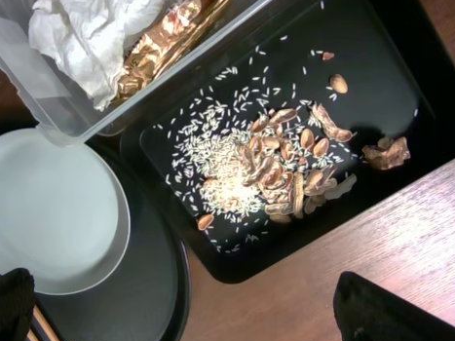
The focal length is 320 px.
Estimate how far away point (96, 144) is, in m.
0.33
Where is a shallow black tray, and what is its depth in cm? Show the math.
Position in the image: (370, 74)
Opposite edges: (157, 200), (436, 35)
Size in the image = sqrt((436 - 157)^2 + (200 - 35)^2) = 324 px
Real size: about 29.3 cm
Distance = focal length * real size / size in the image = 320 * 29.3 / 324 = 28.9 cm
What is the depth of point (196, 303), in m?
0.37
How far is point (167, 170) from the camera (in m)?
0.34
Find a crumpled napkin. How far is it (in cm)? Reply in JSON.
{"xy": [93, 35], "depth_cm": 26.6}
